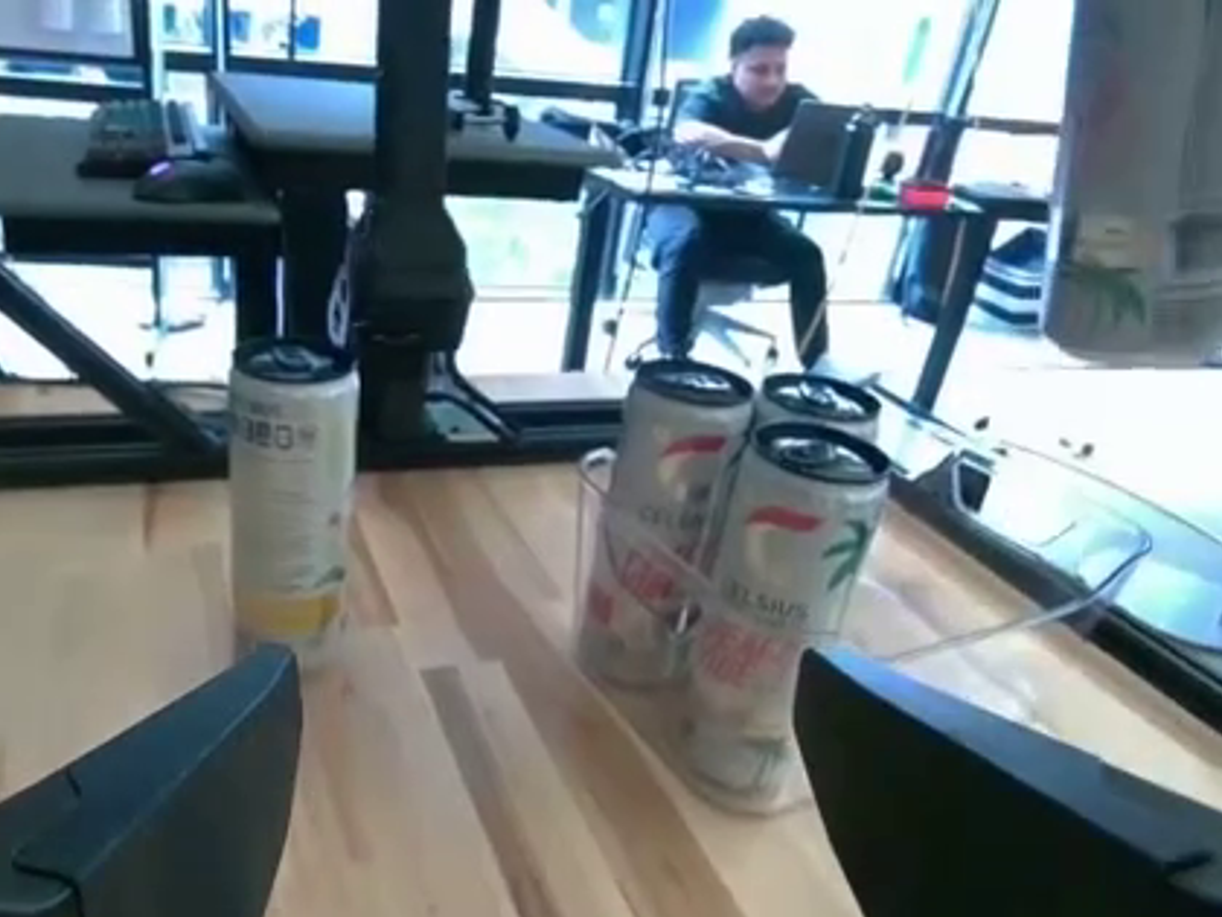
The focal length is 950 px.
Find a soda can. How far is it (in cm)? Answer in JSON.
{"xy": [691, 397], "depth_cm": 41.2}
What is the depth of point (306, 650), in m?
0.460
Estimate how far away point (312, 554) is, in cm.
43.2
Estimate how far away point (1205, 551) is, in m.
2.611
